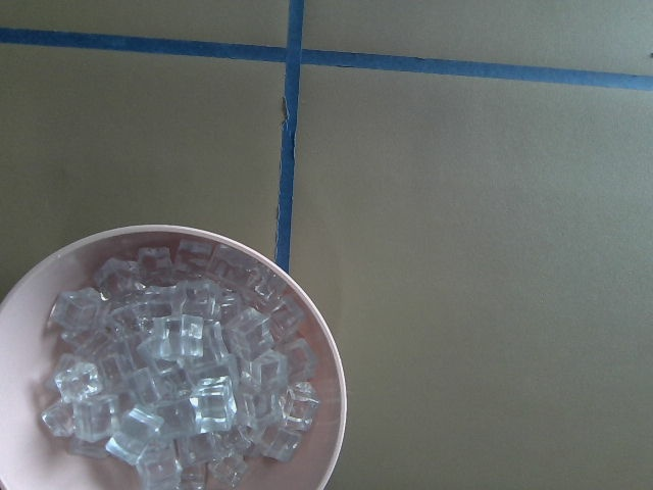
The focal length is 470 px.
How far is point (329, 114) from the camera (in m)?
0.339
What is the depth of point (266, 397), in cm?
30.0
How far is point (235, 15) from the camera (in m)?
0.328
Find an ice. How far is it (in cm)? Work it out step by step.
Position in the image: (57, 415)
Edges: (57, 401), (57, 436)
Size in the image = 436 - 401 = 35 px
True size ~ 2.2 cm
Depth = focal length * true size / size in the image = 470 * 2.2 / 35 = 29.5 cm
